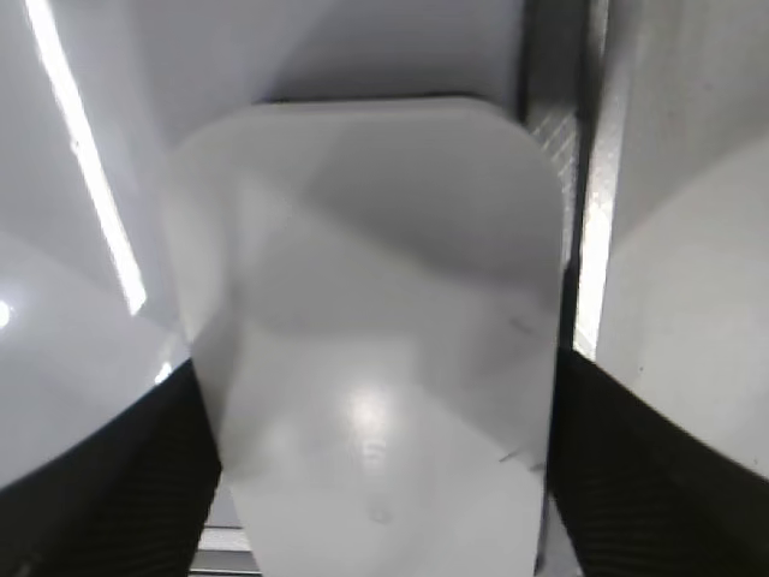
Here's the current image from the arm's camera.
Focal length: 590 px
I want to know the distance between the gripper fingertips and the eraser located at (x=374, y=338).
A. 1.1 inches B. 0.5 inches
A.
